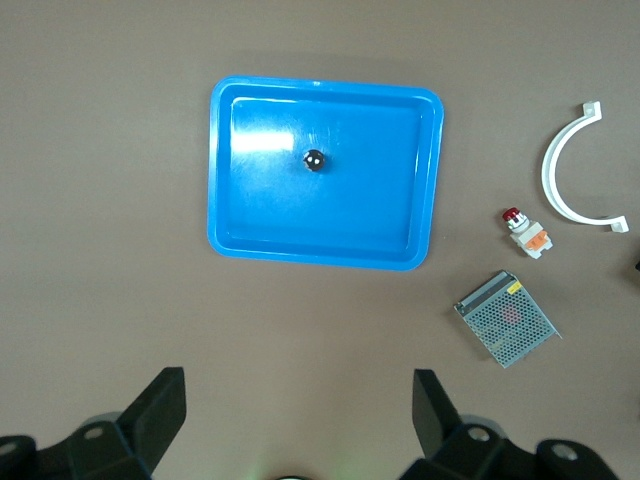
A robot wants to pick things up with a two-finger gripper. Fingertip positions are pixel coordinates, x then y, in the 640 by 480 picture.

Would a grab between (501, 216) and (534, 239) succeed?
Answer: No

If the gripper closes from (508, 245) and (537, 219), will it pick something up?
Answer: Yes

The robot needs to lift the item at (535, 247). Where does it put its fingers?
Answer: [[507, 243], [538, 218]]

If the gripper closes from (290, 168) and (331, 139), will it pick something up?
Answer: Yes

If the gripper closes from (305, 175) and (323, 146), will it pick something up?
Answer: Yes

